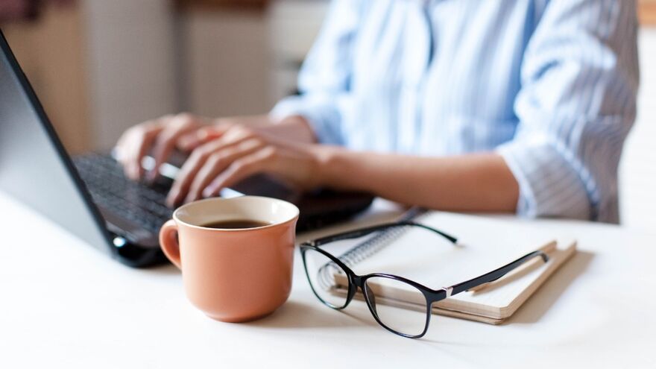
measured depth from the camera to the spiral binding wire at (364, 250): 34.3 inches
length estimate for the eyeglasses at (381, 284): 7.0 inches
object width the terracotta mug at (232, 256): 3.6 inches
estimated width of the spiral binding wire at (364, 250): 0.5 inches
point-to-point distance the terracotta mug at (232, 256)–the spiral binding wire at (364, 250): 6.1 inches
